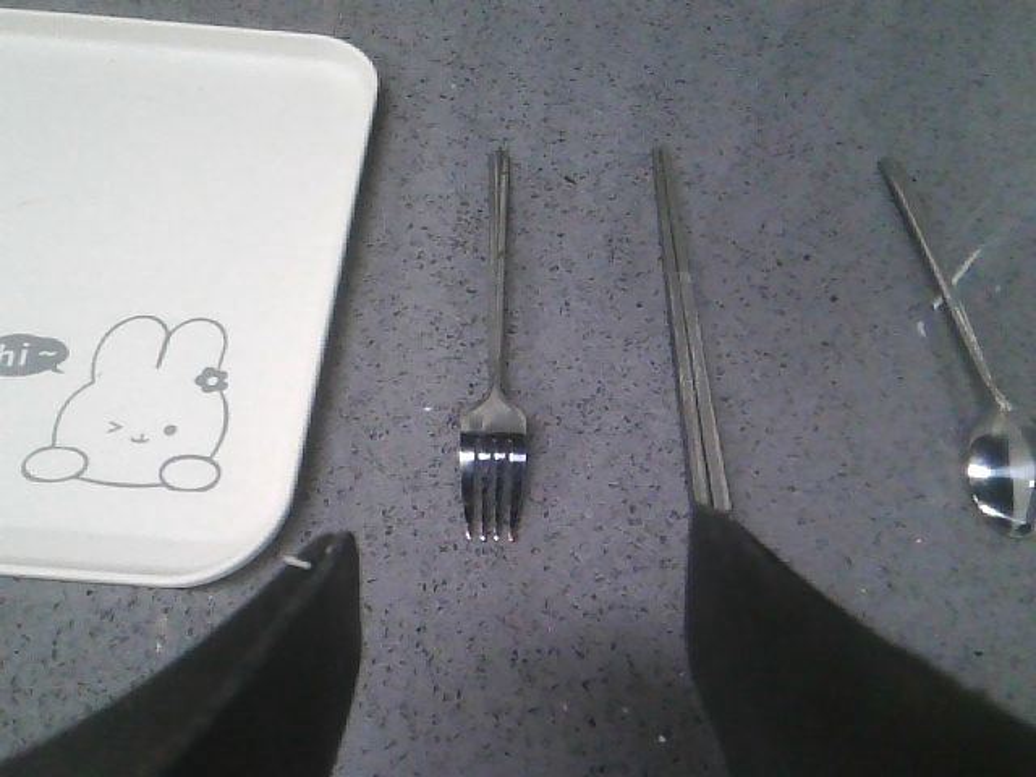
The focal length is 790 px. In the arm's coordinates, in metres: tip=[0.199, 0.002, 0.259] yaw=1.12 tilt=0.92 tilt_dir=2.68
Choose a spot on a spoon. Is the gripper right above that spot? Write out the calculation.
Spoon: pixel (1001, 460)
Where the gripper would land: (526, 741)
Gap right in the image ≈ 0.176 m
Gap up in the image ≈ 0.094 m
Image right, in the arm's axes = (cos(yaw), sin(yaw)) = (cos(1.12), sin(1.12)) = (0.436, 0.900)
Image up, in the arm's axes = (-sin(yaw), cos(yaw)) = (-0.900, 0.436)
Move = gap right × image right + gap up × image up = 0.176 × (0.436, 0.900) + 0.094 × (-0.900, 0.436) = (-0.008, 0.199) m
Target = tip + move = (0.199, 0.002) + (-0.008, 0.199) = (0.191, 0.201) m
Length of the move = √((-0.008)² + 0.199²) = 0.199 m
Lined up (within 0.02 m)? 0.199 ≥ 0.02, so no
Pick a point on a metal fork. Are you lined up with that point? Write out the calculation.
Metal fork: pixel (491, 452)
Where the gripper would land: (526, 741)
Gap right in the image ≈ -0.011 m
Gap up in the image ≈ 0.094 m
Image right, in the arm's axes = (cos(yaw), sin(yaw)) = (cos(1.12), sin(1.12)) = (0.436, 0.900)
Image up, in the arm's axes = (-sin(yaw), cos(yaw)) = (-0.900, 0.436)
Move = gap right × image right + gap up × image up = -0.011 × (0.436, 0.900) + 0.094 × (-0.900, 0.436) = (-0.089, 0.031) m
Target = tip + move = (0.199, 0.002) + (-0.089, 0.031) = (0.110, 0.033) m
Length of the move = √((-0.089)² + 0.031²) = 0.094 m
Lined up (within 0.02 m)? 0.094 ≥ 0.02, so no
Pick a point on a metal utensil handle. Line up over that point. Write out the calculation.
Metal utensil handle: pixel (897, 178)
Where the gripper would land: (526, 741)
Gap right in the image ≈ 0.176 m
Gap up in the image ≈ 0.237 m
Image right, in the arm's axes = (cos(yaw), sin(yaw)) = (cos(1.12), sin(1.12)) = (0.436, 0.900)
Image up, in the arm's axes = (-sin(yaw), cos(yaw)) = (-0.900, 0.436)
Move = gap right × image right + gap up × image up = 0.176 × (0.436, 0.900) + 0.237 × (-0.900, 0.436) = (-0.137, 0.262) m
Target = tip + move = (0.199, 0.002) + (-0.137, 0.262) = (0.062, 0.264) m
Length of the move = √((-0.137)² + 0.262²) = 0.296 m
Already lined up (within 0.02 m)? 0.296 ≥ 0.02, so no
